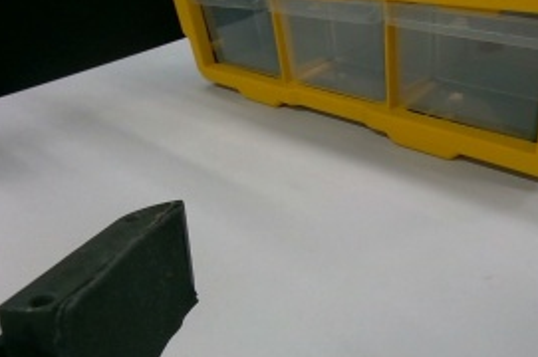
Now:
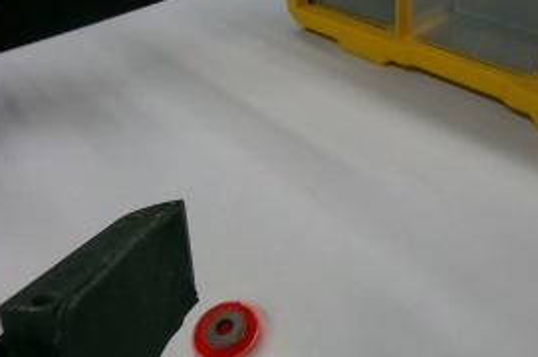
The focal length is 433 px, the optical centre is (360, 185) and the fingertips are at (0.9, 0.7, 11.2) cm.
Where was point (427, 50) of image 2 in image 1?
[307, 91]
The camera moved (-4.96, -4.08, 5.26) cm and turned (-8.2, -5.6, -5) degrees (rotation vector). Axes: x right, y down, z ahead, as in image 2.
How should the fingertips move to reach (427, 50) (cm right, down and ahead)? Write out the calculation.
Same point in image 1: (307, 91)
Lens distortion: small
Corrected for the turn = (307, 91) rotated by (8.2, 5.6, 5) degrees = (360, 22)
Parallax in x = 360 - 427 = -67 px
Pixels from centre = 360 - 360 = 0 px
Depth = (focal length * move right - pixels from centre * move ahead) / parallax = (433 * (-4.96) - 0 * 5.26) / (-67) = (-2147.68 - 0) / (-67) = -2147.68 / (-67) = 32.1 cm
Right of the camera = (x - centre x) * depth / focal length = (427 - 360) * 32.1 / 433 = 5.0 cm
Down from the camera = (y - centre y) * depth / focal length = (50 - 185) * 32.1 / 433 = -10.0 cm
Offset = (right, down, depth) - fingertips = (5.0, -10.0, 32.1) - (0.9, 0.7, 11.2) = (4.1, -10.7, 20.9) cm
Between the fingers? no
